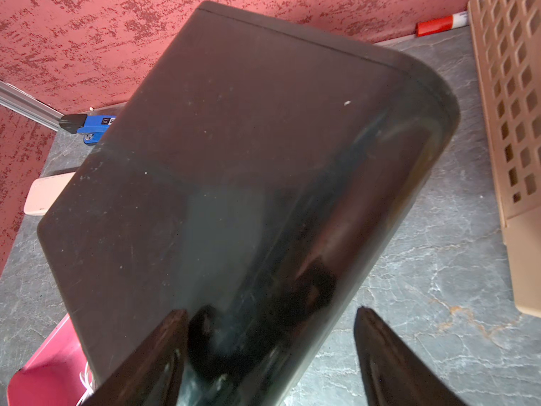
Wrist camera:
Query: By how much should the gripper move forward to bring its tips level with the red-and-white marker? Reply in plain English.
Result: It's 29.1 centimeters.
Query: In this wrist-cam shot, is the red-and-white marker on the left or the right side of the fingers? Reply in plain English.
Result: right
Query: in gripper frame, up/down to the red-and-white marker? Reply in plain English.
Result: 12.4 centimeters up in the tool frame.
